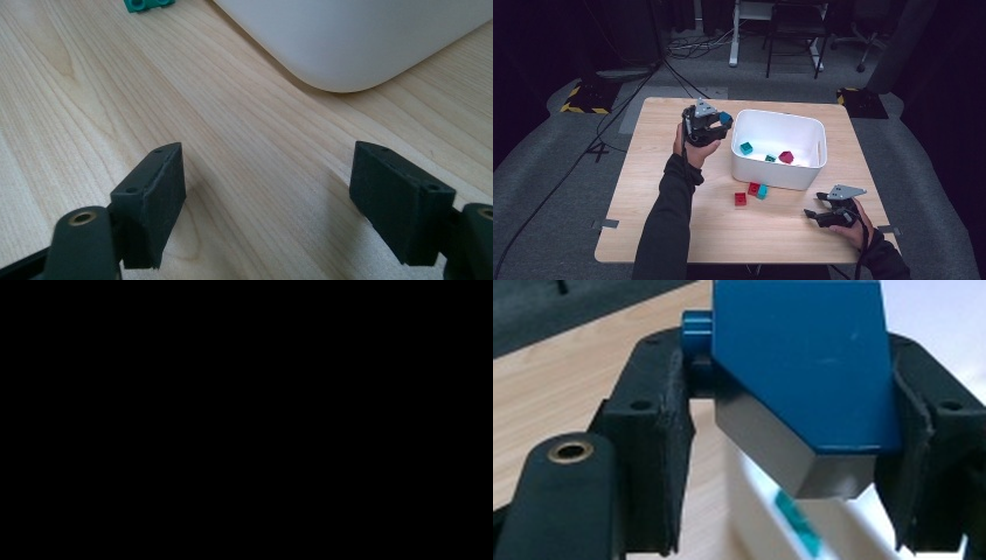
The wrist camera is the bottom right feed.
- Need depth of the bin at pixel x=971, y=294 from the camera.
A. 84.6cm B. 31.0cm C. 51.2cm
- B. 31.0cm
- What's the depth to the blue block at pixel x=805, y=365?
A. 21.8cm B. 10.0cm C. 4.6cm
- B. 10.0cm
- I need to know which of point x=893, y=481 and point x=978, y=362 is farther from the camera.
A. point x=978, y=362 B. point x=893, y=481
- A. point x=978, y=362
